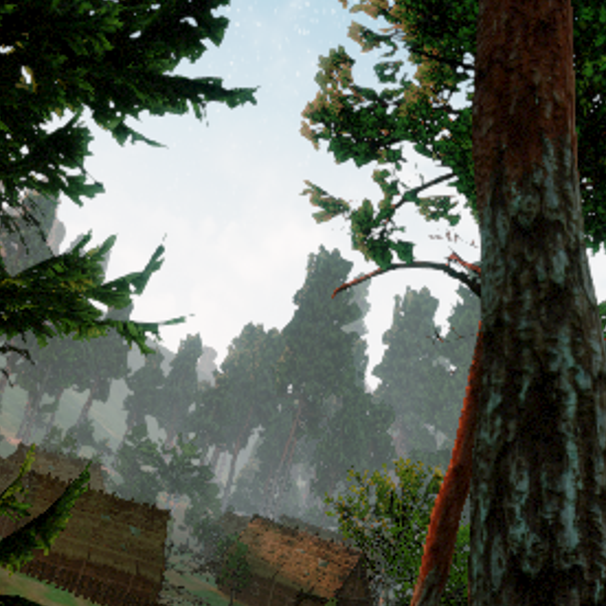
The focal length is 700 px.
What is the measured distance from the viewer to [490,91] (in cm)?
663

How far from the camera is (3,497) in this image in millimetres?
10766

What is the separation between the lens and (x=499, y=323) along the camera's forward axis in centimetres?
585

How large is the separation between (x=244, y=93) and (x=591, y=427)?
9.73 metres

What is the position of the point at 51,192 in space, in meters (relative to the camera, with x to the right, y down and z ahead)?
(-5.32, -2.35, 13.90)

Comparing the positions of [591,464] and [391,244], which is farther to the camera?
[391,244]

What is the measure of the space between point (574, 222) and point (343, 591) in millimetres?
70969

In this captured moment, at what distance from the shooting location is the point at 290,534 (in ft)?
250

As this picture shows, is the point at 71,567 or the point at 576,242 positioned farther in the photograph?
the point at 71,567

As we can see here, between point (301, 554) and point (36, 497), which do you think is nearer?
point (36, 497)

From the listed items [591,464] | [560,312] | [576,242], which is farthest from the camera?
[576,242]

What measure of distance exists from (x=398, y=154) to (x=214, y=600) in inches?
2584

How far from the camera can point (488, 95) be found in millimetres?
6647

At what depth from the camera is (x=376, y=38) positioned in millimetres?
21794

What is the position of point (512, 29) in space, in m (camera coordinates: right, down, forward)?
(1.79, -2.48, 6.71)

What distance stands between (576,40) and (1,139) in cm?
1155

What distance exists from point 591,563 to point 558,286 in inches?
74.2

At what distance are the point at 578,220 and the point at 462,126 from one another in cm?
1032

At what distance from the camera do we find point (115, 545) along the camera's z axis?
5686cm

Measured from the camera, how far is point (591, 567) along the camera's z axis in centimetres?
508

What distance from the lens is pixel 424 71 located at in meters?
17.5

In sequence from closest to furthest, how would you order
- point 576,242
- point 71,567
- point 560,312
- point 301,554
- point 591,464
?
1. point 591,464
2. point 560,312
3. point 576,242
4. point 71,567
5. point 301,554

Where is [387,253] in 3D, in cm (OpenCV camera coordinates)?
(159, -112, 1558)
